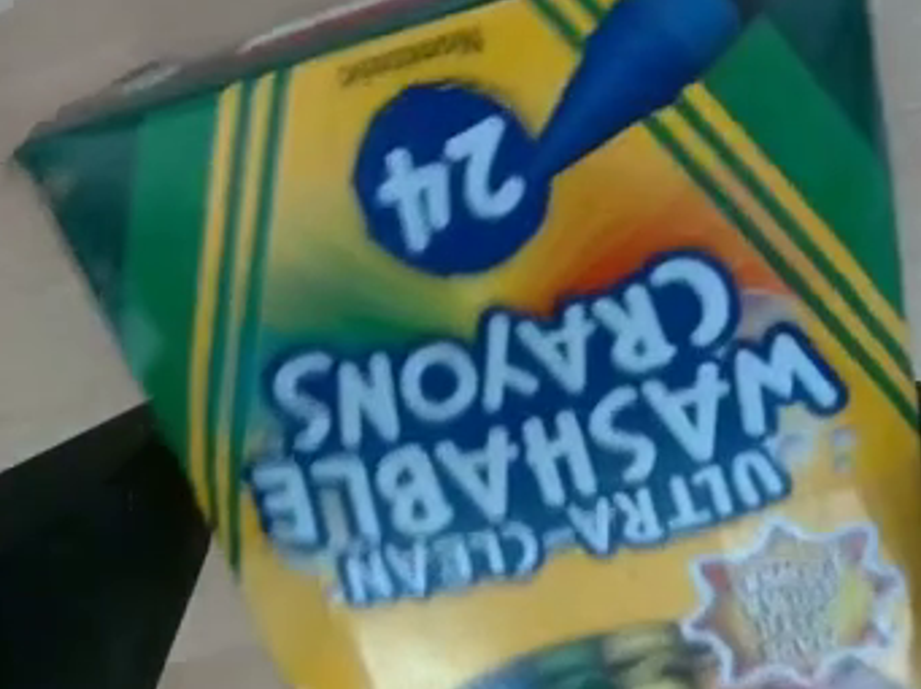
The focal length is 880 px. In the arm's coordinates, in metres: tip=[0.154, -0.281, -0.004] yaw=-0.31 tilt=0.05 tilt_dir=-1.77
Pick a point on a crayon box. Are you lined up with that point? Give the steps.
Crayon box: at (525, 317)
Going straight down, the gripper lands at: (534, 424)
Error right in the image ≈ -0.003 m
Error up in the image ≈ 0.026 m
Image right, in the arm's axes = (cos(yaw), sin(yaw)) = (cos(-0.31), sin(-0.31)) = (0.952, -0.305)
Image up, in the arm's axes = (-sin(yaw), cos(yaw)) = (0.305, 0.952)
Move = error right × image right + error up × image up = -0.003 × (0.952, -0.305) + 0.026 × (0.305, 0.952) = (0.005, 0.026) m
New position = tip + move = (0.154, -0.281) + (0.005, 0.026) = (0.159, -0.255) m
Length of the move = √(0.005² + 0.026²) = 0.026 m
Lined up (within 0.02 m)? 0.026 ≥ 0.02, so no
